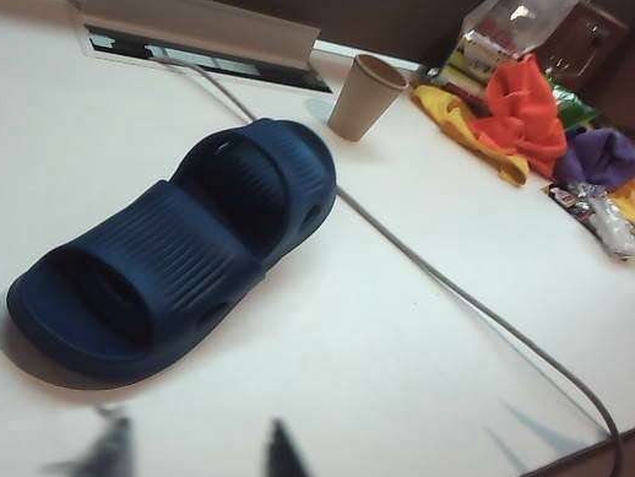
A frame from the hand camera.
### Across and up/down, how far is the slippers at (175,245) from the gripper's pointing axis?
47 millimetres left, 127 millimetres down

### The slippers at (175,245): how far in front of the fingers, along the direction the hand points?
264 millimetres

